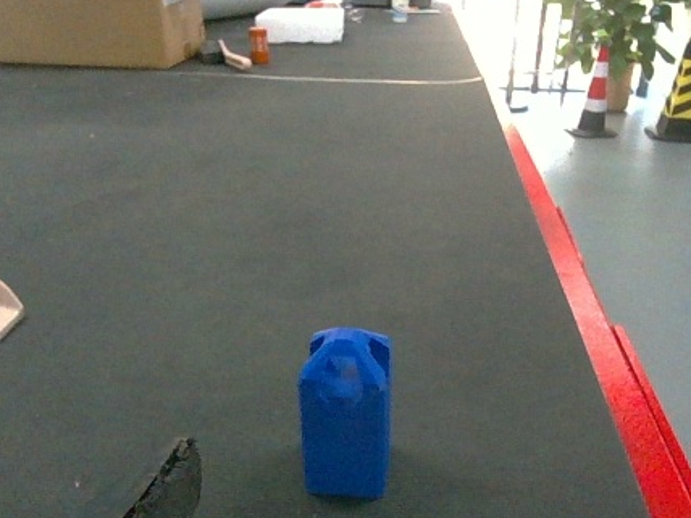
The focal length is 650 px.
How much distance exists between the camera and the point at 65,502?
0.37 meters

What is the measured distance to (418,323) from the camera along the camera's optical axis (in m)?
0.54

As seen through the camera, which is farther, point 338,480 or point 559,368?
point 559,368

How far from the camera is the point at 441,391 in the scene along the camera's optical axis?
45.3 cm

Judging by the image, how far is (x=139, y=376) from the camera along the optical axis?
480 mm

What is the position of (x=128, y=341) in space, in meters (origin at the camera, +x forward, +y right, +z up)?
(0.524, -0.172, -0.066)

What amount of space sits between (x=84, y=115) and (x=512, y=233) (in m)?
0.83

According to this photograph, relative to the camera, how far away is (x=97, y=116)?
1173mm

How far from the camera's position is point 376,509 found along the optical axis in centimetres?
35.6

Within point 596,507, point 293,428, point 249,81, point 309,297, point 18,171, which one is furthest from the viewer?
point 249,81

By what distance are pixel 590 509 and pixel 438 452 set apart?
9.4 centimetres

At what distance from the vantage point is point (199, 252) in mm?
677

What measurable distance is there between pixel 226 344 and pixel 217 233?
0.759ft

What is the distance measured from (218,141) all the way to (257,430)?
699 millimetres

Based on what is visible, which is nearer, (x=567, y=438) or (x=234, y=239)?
(x=567, y=438)

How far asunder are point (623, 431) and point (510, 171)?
54.5 cm

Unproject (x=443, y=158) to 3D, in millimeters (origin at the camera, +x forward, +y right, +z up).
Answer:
(949, 144, 147)

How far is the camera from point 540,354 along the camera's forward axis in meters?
0.49

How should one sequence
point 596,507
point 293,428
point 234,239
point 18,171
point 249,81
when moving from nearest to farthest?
1. point 596,507
2. point 293,428
3. point 234,239
4. point 18,171
5. point 249,81

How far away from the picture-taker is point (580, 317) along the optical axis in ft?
1.80

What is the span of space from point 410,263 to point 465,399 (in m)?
0.23

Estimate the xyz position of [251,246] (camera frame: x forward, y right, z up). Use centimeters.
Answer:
(68.9, -9.9, 1.3)
